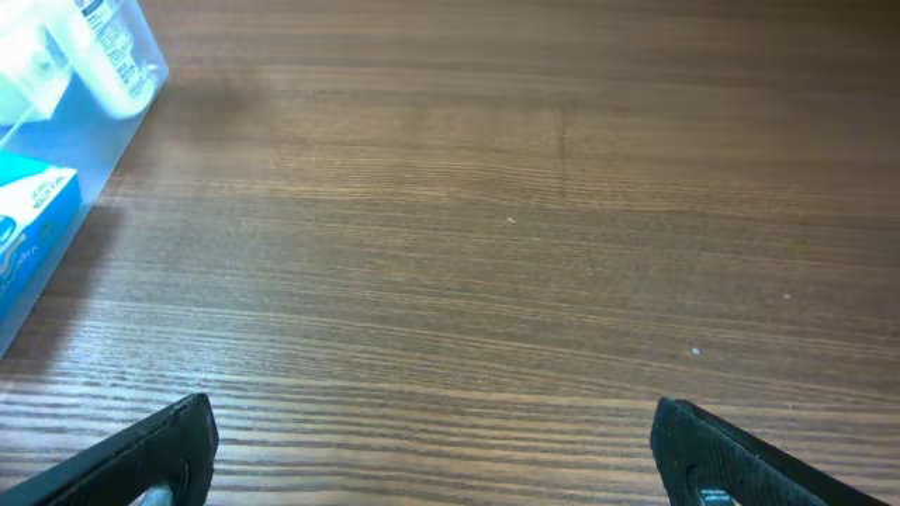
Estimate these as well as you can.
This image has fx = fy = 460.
jaw alignment to the box at pixel (82,68): 0.200 m to the left, 0.060 m up
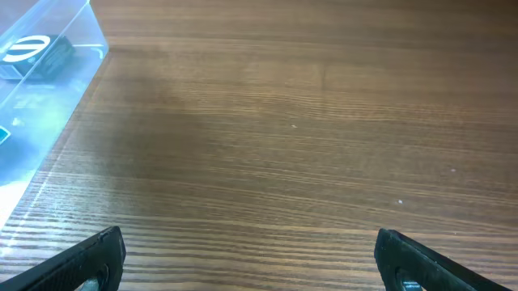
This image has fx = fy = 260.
jaw alignment to the box at pixel (53,41): 0.198 m to the left, 0.057 m up
